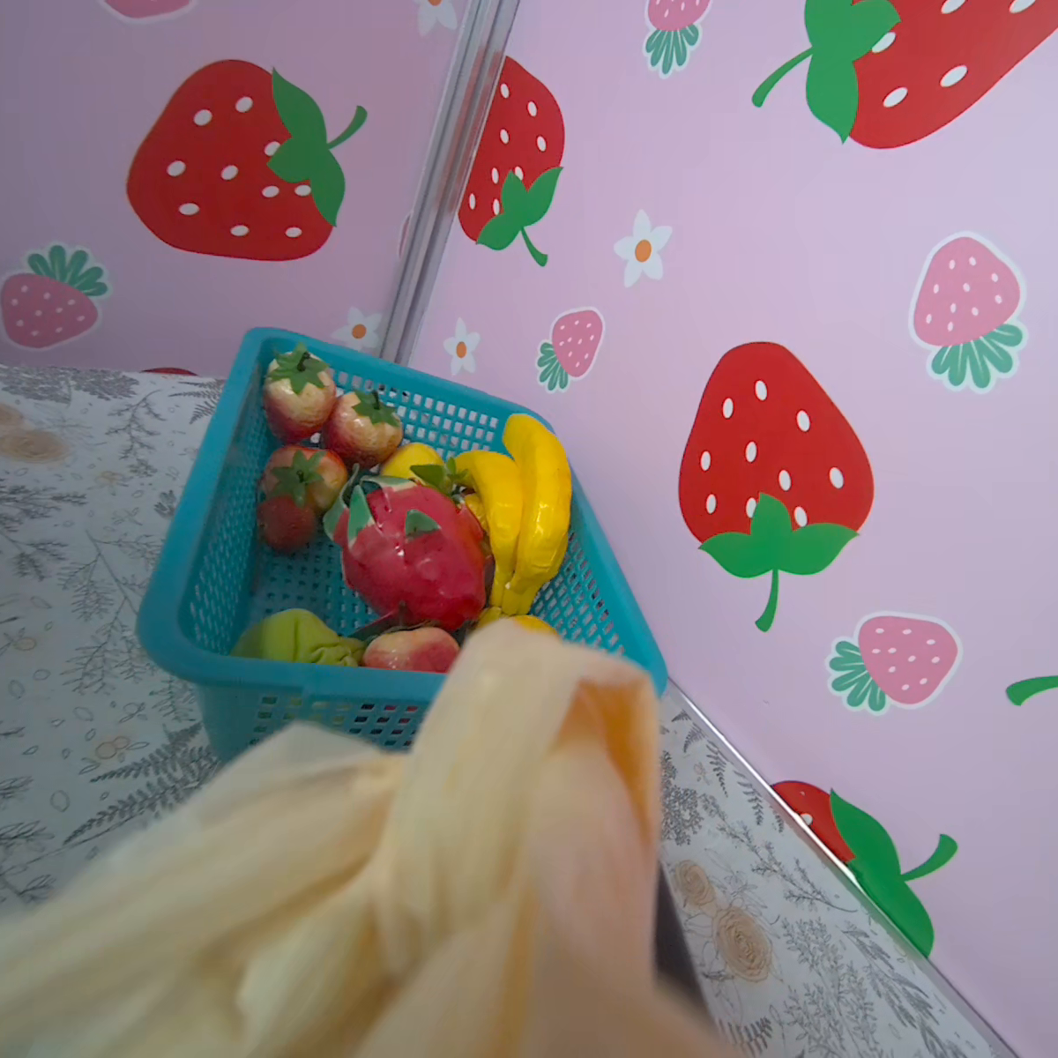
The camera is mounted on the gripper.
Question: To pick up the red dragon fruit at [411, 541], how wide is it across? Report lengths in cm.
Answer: 11.5 cm.

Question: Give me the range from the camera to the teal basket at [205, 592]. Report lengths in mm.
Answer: 292 mm.

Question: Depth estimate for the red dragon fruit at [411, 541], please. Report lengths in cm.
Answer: 37.9 cm.

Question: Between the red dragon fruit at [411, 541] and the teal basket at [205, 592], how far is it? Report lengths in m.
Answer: 0.114 m.

